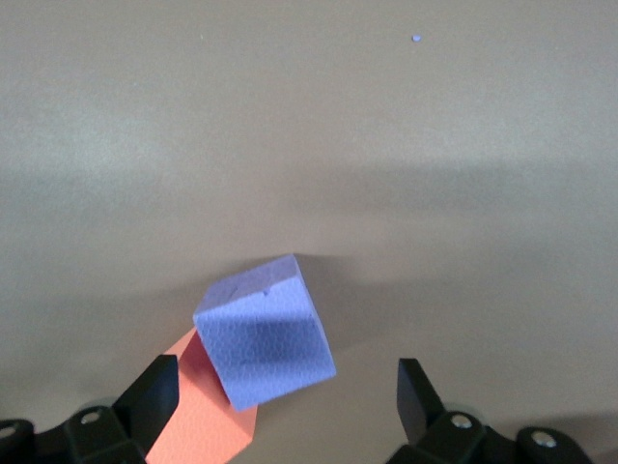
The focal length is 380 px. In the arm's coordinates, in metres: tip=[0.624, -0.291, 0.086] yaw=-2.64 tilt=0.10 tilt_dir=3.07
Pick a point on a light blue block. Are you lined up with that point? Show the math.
Light blue block: at (256, 319)
Where the gripper would land: (287, 348)
Gap right in the picture ≈ -0.016 m
Gap up in the picture ≈ 0.016 m
Picture right, in the arm's axes = (cos(yaw), sin(yaw)) = (cos(-2.64), sin(-2.64)) = (-0.877, -0.481)
Picture up, in the arm's axes = (-sin(yaw), cos(yaw)) = (0.481, -0.877)
Move = gap right · picture right + gap up · picture up = -0.016 · (-0.877, -0.481) + 0.016 · (0.481, -0.877) = (0.022, -0.006) m
Target = tip + move = (0.624, -0.291) + (0.022, -0.006) = (0.646, -0.297) m
Length of the move = √(0.022² + (-0.006)²) = 0.023 m
Lined up (within 0.02 m)? 0.023 ≥ 0.02, so no
